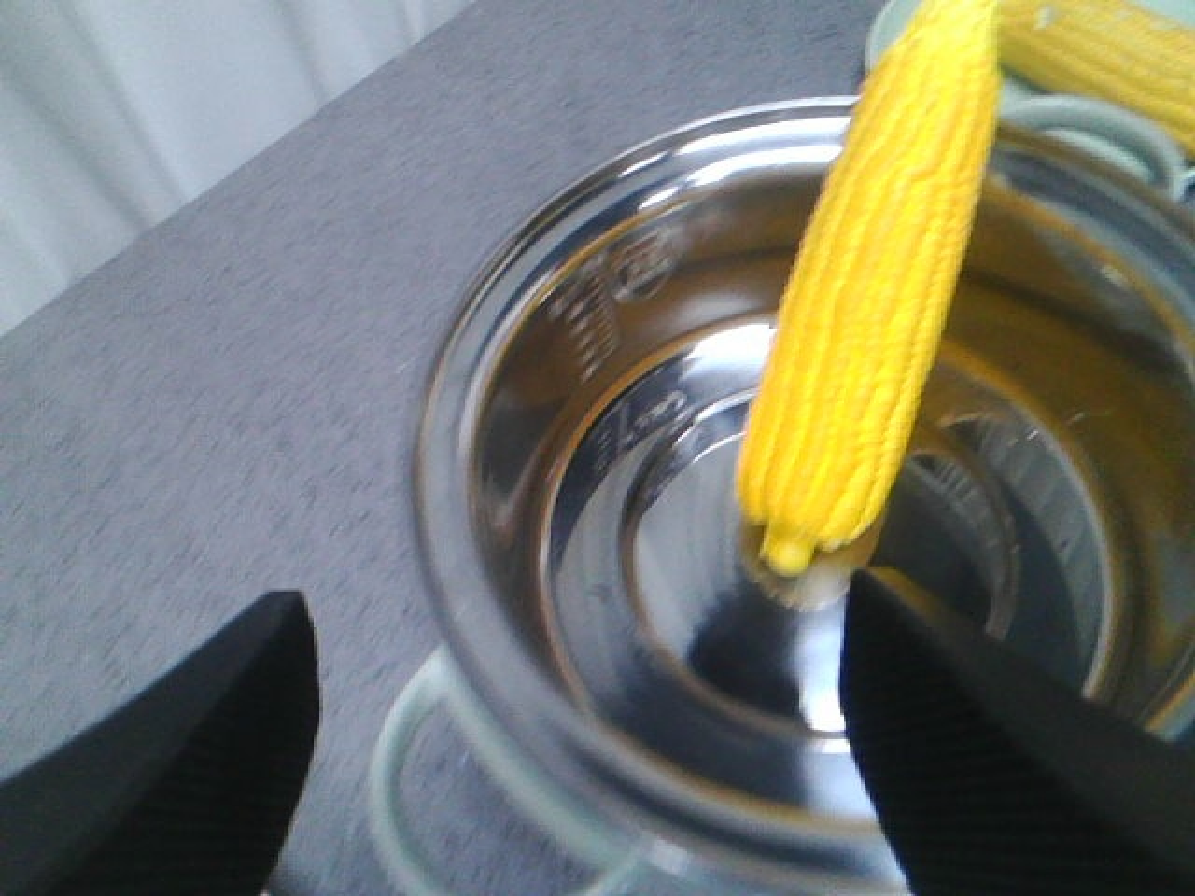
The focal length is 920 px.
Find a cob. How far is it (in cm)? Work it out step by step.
Location: (872, 279)
Endpoints: (796, 260), (947, 304)
Apparent size = √((947 - 796)² + (304 - 260)²) = 157 px
Real size ≈ 4.5 cm
Depth = focal length × real size / apparent size = 920 × 4.5 / 157 = 26.4 cm
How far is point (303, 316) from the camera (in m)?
0.479
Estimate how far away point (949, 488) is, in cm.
32.9
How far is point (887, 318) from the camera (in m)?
0.268
